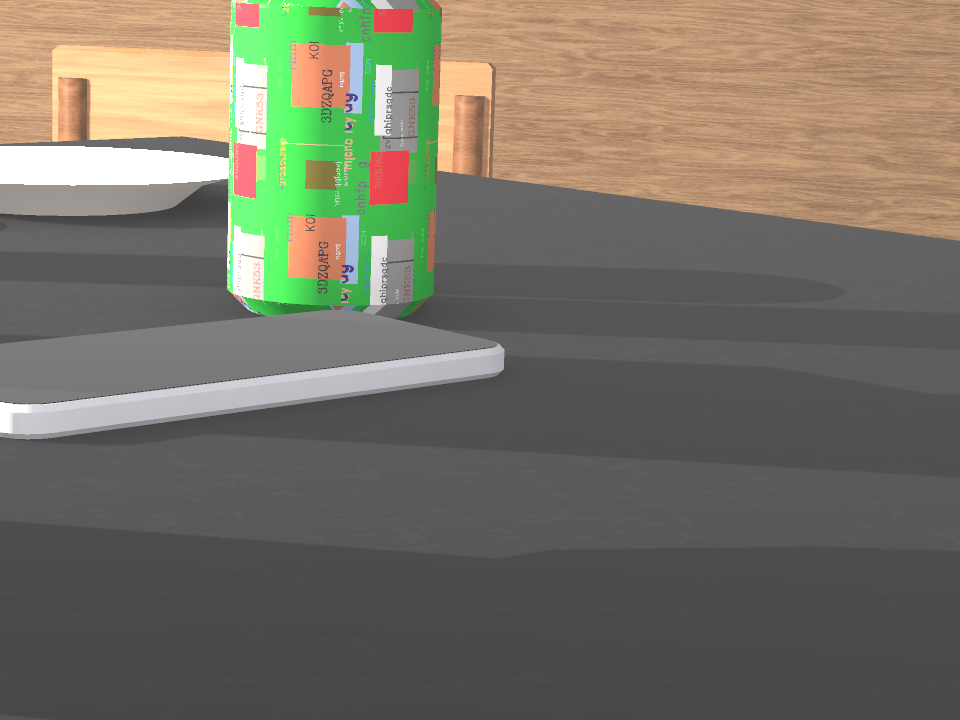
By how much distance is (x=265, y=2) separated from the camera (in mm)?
673

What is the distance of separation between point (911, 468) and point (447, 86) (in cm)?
158.2

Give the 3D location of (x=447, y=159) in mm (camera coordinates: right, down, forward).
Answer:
(-30, -185, 2081)

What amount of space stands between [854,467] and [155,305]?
0.27 meters

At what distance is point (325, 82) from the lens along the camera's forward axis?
670 mm

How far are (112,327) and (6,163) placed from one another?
381 mm

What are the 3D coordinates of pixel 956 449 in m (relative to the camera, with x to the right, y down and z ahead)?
(0.114, 0.021, 0.539)

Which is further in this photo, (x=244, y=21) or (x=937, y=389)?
(x=244, y=21)

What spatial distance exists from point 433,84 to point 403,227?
4.5 centimetres

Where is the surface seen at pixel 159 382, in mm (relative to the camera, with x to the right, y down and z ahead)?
(-77, 5, 544)

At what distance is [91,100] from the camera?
83.74 inches

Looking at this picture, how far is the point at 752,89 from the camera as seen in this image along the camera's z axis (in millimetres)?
2945

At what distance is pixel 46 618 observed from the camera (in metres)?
0.38

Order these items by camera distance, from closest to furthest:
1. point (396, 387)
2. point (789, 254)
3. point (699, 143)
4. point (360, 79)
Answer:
point (396, 387)
point (360, 79)
point (789, 254)
point (699, 143)

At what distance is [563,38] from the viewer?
117.07 inches

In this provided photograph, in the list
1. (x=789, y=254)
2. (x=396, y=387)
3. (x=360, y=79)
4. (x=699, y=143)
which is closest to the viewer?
(x=396, y=387)

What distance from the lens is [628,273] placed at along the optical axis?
0.82m

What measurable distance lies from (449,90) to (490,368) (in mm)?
1485

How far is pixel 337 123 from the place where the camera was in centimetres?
67.3

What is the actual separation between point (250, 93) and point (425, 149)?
5.6 centimetres

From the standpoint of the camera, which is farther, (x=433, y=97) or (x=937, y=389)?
(x=433, y=97)

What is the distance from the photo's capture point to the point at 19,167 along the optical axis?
1023 millimetres

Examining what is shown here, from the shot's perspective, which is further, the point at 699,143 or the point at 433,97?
the point at 699,143
